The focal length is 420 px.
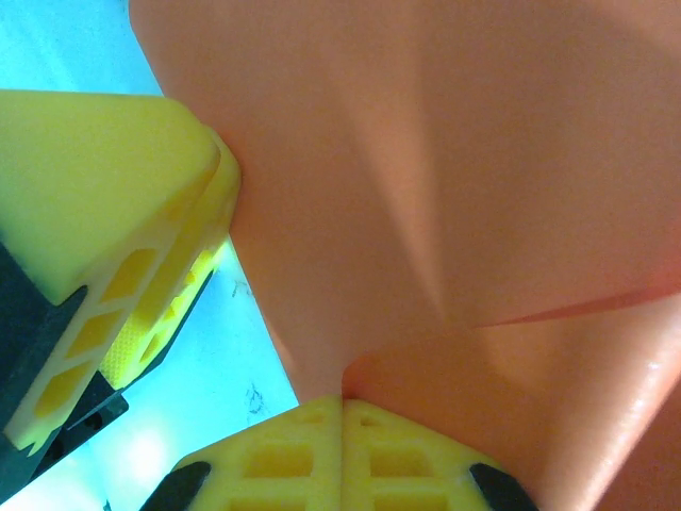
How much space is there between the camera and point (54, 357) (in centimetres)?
6.2

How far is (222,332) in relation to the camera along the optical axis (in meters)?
0.131

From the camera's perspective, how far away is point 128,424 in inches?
11.54

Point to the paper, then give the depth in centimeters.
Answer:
(447, 160), 5.9 centimeters

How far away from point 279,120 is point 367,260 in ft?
0.107

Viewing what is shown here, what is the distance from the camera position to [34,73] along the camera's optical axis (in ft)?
0.703

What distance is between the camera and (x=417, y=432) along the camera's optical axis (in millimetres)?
73

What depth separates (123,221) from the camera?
0.201 ft

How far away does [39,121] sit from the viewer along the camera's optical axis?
2.39 inches

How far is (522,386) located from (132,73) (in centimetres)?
13.5

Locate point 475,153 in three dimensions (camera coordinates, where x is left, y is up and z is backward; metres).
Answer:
(-0.018, 0.014, -0.056)

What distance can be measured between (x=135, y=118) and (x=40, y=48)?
0.583ft

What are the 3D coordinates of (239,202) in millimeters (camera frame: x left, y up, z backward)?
(24, 13, -100)

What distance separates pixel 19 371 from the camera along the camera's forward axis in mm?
55

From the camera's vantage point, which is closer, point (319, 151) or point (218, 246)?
point (319, 151)

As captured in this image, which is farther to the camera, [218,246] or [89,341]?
[218,246]

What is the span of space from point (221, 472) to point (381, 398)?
0.033 meters

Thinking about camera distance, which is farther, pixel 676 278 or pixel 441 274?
pixel 441 274
